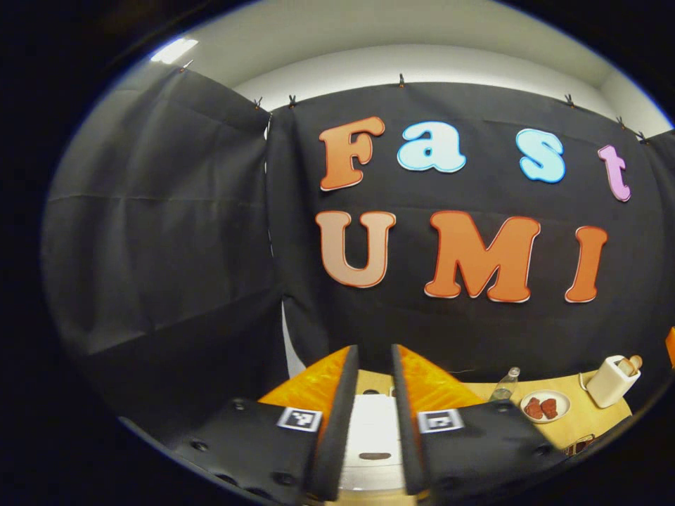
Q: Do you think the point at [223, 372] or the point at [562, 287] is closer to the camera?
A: the point at [562, 287]
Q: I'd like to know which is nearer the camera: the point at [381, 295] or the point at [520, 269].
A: the point at [520, 269]
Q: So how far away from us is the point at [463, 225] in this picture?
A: roughly 61.3 cm
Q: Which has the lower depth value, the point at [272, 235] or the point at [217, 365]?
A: the point at [217, 365]
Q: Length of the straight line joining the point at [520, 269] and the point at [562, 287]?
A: roughly 18.5 cm
